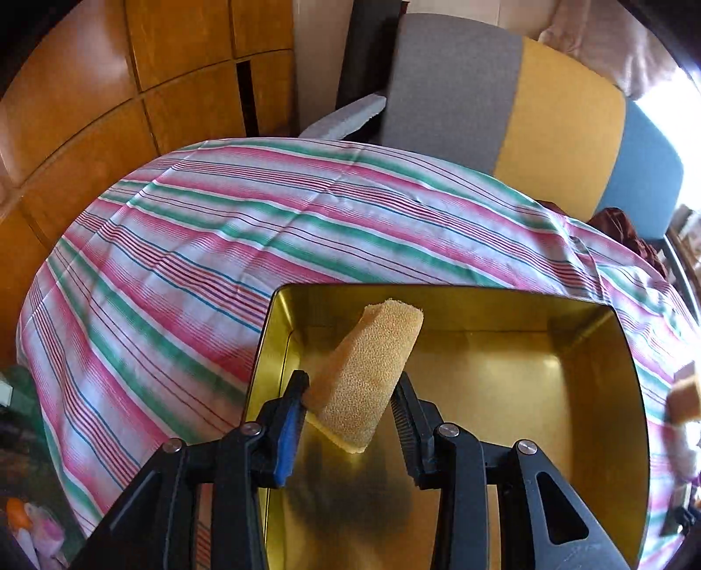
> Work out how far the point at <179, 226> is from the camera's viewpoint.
roughly 274 mm
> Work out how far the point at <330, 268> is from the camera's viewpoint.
roughly 233 mm
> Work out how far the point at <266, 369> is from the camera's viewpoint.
roughly 141 mm
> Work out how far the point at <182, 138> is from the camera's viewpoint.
roughly 571 mm
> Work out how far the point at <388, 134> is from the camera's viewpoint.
roughly 735 mm
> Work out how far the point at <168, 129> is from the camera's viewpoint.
roughly 505 mm
